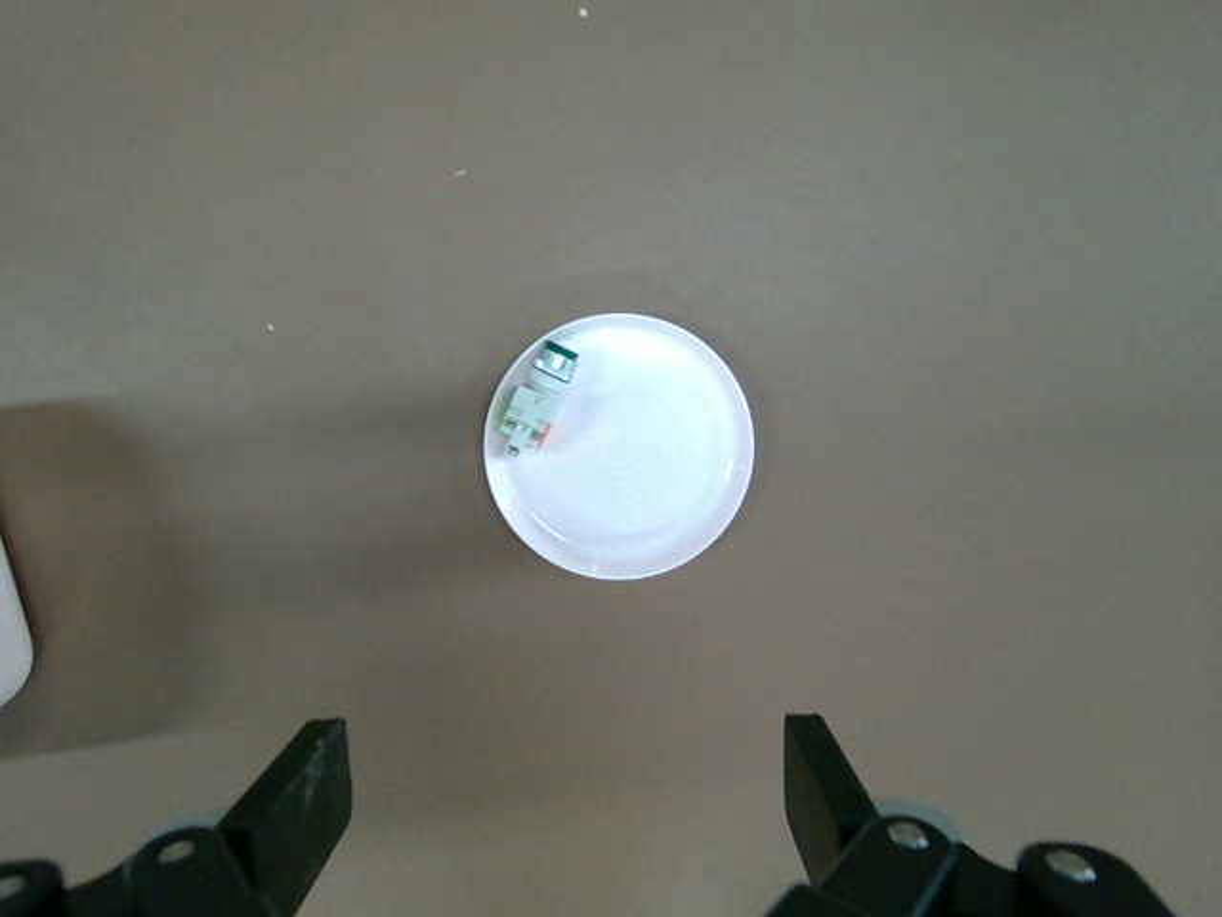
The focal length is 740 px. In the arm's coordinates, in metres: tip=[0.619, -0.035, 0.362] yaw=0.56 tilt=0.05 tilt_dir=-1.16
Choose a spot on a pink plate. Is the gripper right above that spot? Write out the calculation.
Pink plate: pixel (652, 478)
Spot straight below the gripper: (598, 462)
Offset right in the picture ≈ 0.038 m
Offset up in the picture ≈ -0.012 m
Picture right, in the arm's axes = (cos(yaw), sin(yaw)) = (cos(0.56), sin(0.56)) = (0.847, 0.531)
Picture up, in the arm's axes = (-sin(yaw), cos(yaw)) = (-0.531, 0.847)
Move = offset right × picture right + offset up × picture up = 0.038 × (0.847, 0.531) + (-0.012) × (-0.531, 0.847) = (0.039, 0.010) m
Target = tip + move = (0.619, -0.035) + (0.039, 0.010) = (0.658, -0.025) m
Distance to move = √(0.039² + 0.010²) = 0.040 m
Lined up (within 0.02 m)? 0.040 ≥ 0.02, so no
